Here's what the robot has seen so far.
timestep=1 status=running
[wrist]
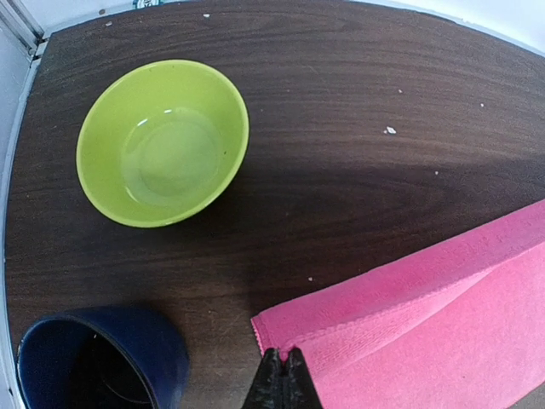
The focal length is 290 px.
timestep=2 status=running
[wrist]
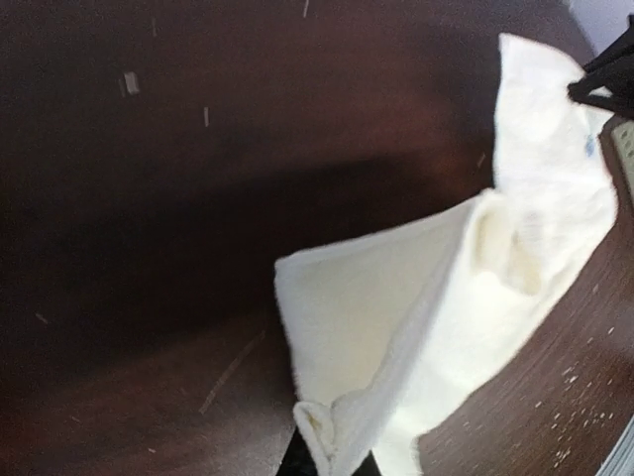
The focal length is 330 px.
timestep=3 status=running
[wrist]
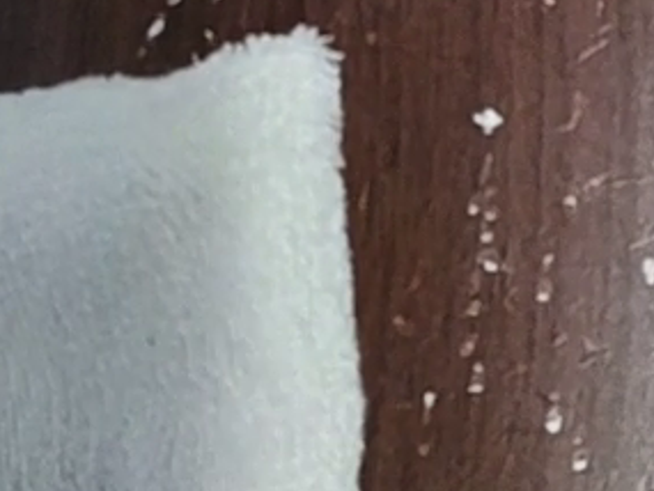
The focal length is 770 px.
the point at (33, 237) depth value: 10cm
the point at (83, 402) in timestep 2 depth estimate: 14cm
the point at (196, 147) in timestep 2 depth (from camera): 19cm
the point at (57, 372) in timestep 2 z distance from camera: 14cm
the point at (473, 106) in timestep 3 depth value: 10cm
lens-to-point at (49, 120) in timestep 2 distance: 16cm
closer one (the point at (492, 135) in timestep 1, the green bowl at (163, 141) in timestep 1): The green bowl at (163, 141) in timestep 1
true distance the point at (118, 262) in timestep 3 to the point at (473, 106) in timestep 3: 5cm
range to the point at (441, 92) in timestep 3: 10cm
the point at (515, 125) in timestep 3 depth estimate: 10cm
